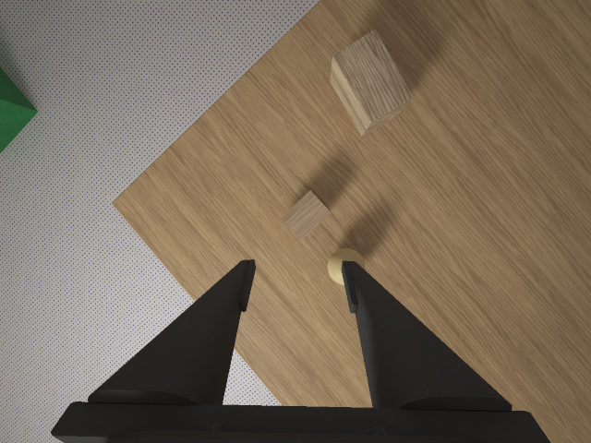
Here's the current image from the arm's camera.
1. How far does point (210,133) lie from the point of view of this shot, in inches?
11 in
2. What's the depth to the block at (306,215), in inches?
10 in
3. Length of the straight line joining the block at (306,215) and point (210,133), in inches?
6 in
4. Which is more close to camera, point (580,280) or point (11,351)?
point (580,280)
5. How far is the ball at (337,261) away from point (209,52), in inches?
43 in
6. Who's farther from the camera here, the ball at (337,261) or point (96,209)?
point (96,209)
